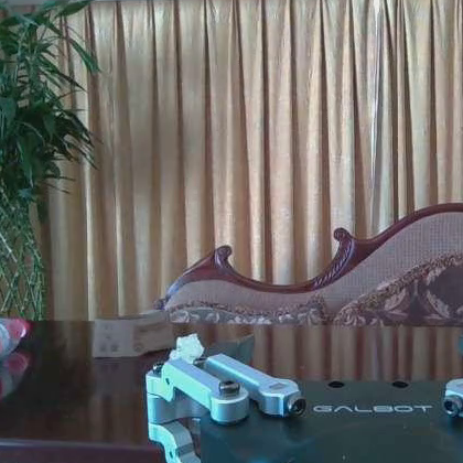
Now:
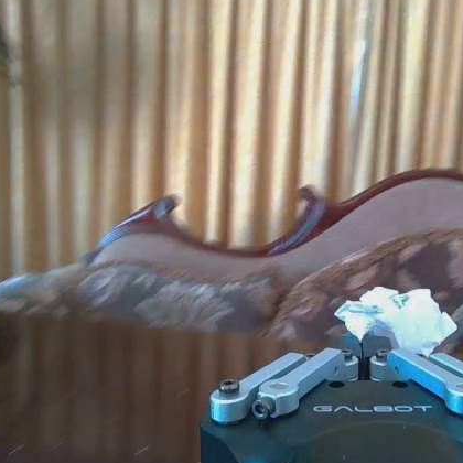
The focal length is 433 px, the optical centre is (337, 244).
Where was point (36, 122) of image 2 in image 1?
[104, 194]
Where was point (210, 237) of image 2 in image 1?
[256, 279]
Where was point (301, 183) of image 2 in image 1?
[332, 227]
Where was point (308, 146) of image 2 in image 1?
[335, 193]
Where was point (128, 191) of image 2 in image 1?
[183, 246]
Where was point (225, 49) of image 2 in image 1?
[259, 119]
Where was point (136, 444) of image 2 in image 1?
[297, 366]
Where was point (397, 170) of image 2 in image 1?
[415, 208]
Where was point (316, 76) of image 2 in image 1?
[338, 134]
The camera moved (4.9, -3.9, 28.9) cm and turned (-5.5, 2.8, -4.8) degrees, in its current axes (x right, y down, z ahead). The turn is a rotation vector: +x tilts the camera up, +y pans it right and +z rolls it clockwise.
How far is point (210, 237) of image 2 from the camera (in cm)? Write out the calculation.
Match in image 1: (256, 279)
Lens distortion: small
Without the rotation = (256, 279) rotated by (5.5, -2.8, 4.8) degrees = (233, 230)
Shift in x = 233 - 210 = 23 px
Pixels from centre = 233 - 337 = -104 px
Depth = (focal length × move right - pixels from centre × move ahead) / shift = (433 × 4.9 - (-104) × 28.9) / 23 = (2121.7 - (-3005.6)) / 23 = 5127.3 / 23 = 222.9 cm
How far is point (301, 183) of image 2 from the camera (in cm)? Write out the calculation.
Match in image 1: (332, 227)
Lens distortion: small
Without the rotation = (332, 227) rotated by (5.5, -2.8, 4.8) degrees = (314, 184)
Shift in x = 314 - 301 = 13 px
Pixels from centre = 314 - 337 = -23 px
Depth = (focal length × move right - pixels from centre × move ahead) / shift = (433 × 4.9 - (-23) × 28.9) / 13 = (2121.7 - (-664.7)) / 13 = 2786.4 / 13 = 214.3 cm
